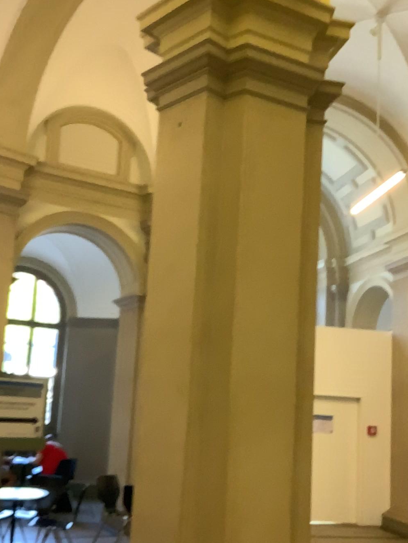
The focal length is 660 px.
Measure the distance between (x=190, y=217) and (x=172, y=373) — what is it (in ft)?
3.61

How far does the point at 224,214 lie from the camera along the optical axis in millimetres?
4683

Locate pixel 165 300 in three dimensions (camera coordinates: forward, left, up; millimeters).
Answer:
(4676, 270, -204)

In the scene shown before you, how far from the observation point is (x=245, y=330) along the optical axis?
15.0 ft

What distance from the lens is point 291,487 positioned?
474cm

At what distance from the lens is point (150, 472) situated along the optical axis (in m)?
4.46

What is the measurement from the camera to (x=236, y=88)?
4.86m

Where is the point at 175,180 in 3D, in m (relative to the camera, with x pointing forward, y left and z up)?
(4.83, 0.21, 0.66)

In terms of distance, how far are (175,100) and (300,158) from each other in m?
1.03

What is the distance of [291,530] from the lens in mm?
4669

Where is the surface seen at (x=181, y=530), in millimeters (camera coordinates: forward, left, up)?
(4310, 151, -1726)

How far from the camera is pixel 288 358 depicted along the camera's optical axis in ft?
15.7

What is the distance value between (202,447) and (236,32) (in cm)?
299

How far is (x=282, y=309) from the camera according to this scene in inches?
189

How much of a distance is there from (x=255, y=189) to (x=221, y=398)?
150 cm

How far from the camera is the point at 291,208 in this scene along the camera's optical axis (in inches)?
194
